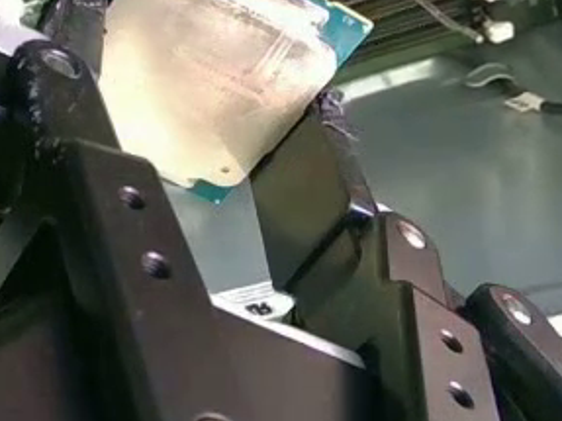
<question>Figure out whether point 441,122 or the cpu @ 210,53 is nearer the camera.</question>
<answer>cpu @ 210,53</answer>
<question>Quick check: how far is point 239,140 from the cpu @ 210,53 in m? A rough figure will do.</question>
<answer>0.02</answer>
<question>I'm trying to figure out if point 251,61 or point 44,386 is closer to the camera. Which?</question>
<answer>point 44,386</answer>
<question>Estimate depth: point 210,8. [m] A rough figure will do.</question>
<answer>0.13</answer>
<question>Tell me the distance from the viewpoint to point 239,140. [m] A rough figure will do.</question>
<answer>0.15</answer>
<question>How far is point 288,255 from where the picture was taken in m? A rough figure will do.</question>
<answer>0.14</answer>
